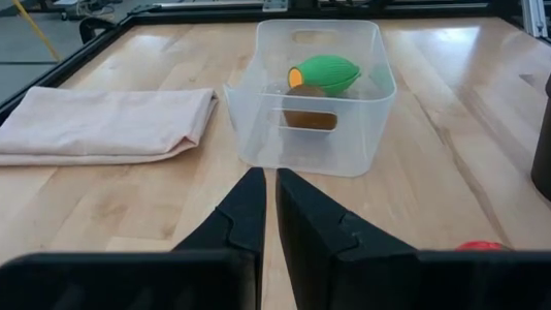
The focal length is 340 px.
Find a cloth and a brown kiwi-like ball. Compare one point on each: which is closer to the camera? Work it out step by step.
Cloth: at (69, 127), depth ≈ 36.0 cm
Brown kiwi-like ball: at (301, 119), depth ≈ 26.5 cm
Compare the depths: 26.5 < 36.0
Answer: brown kiwi-like ball
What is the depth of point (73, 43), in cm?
295.6
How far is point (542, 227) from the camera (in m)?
0.235
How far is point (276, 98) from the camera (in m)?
0.256
